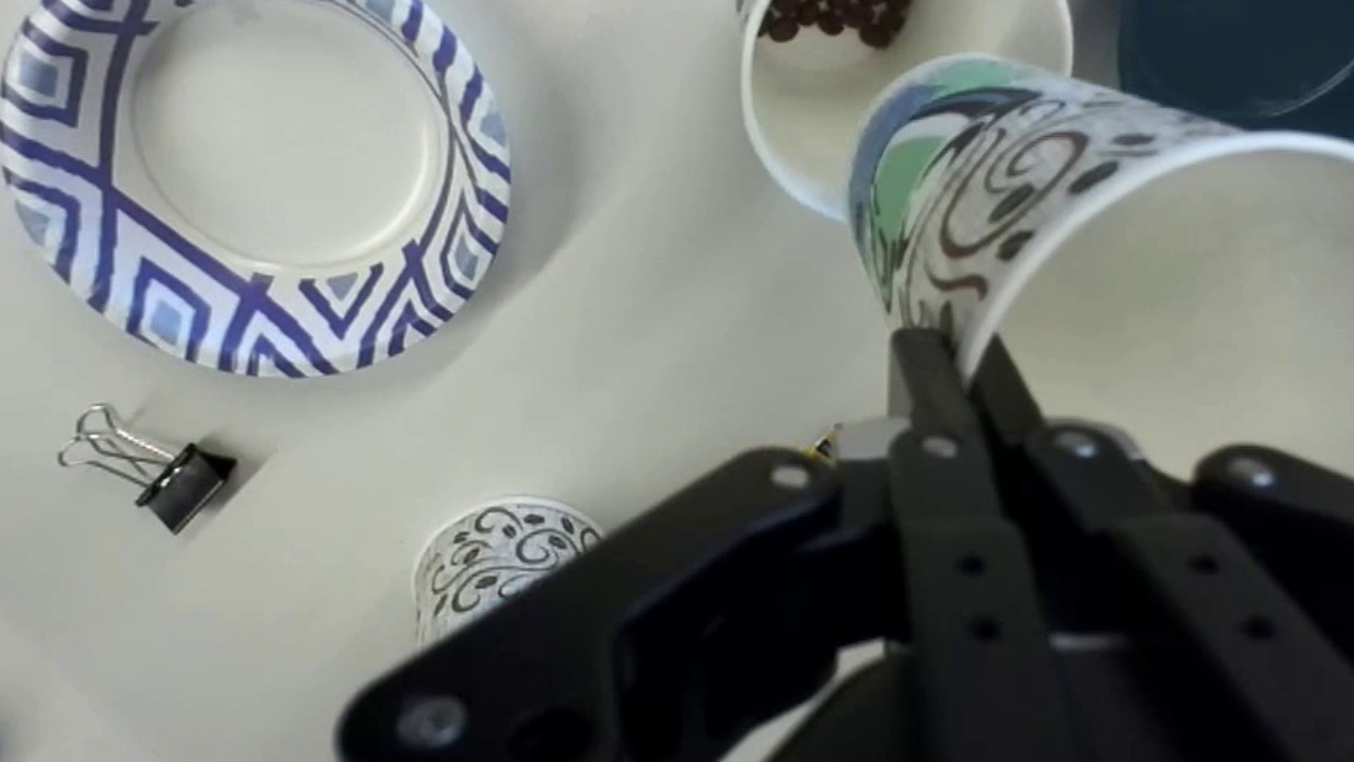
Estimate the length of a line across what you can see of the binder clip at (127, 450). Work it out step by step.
Actual size ~ 5.7 cm
Opposite edges: (78, 420), (210, 500)
Size in the image = sqrt((210 - 78)**2 + (500 - 420)**2) = 154 px
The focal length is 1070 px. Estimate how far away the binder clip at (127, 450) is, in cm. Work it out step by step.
Distance from the camera = focal length * actual size / size in the image = 1070 * 5.7 / 154 = 39.6 cm
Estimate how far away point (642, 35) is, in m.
0.37
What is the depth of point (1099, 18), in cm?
39.7
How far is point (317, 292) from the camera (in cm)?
38.3
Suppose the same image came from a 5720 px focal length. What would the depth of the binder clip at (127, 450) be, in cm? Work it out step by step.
Distance from the camera = focal length * actual size / size in the image = 5720 * 5.7 / 154 = 211.7 cm
